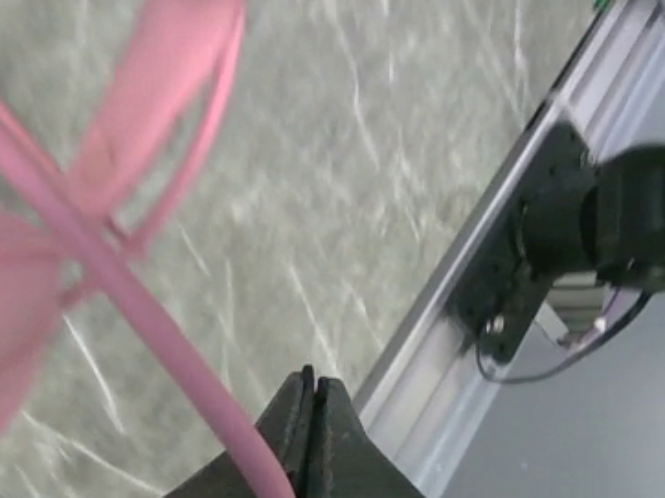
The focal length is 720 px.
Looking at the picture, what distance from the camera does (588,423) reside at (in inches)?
22.31

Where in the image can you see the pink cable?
[247, 443]

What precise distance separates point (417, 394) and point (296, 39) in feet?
0.776

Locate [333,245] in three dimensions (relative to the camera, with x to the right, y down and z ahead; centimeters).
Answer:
(0.1, -0.2, 44.4)

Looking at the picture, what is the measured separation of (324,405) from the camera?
0.121m

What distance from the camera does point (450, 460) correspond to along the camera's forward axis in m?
0.481

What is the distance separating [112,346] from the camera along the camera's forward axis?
0.362 meters

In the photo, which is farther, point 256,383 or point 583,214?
point 583,214

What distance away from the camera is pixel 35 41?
35.6 cm

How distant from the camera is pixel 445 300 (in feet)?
1.613

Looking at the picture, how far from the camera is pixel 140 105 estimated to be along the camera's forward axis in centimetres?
22.4

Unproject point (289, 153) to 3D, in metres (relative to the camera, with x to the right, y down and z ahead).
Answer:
(-0.025, -0.056, 0.432)

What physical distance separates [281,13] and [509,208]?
211 mm

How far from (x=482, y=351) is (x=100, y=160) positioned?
339 millimetres

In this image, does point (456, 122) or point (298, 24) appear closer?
point (298, 24)

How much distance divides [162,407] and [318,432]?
285 millimetres

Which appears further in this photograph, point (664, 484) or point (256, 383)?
point (664, 484)

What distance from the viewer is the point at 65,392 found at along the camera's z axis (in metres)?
0.346
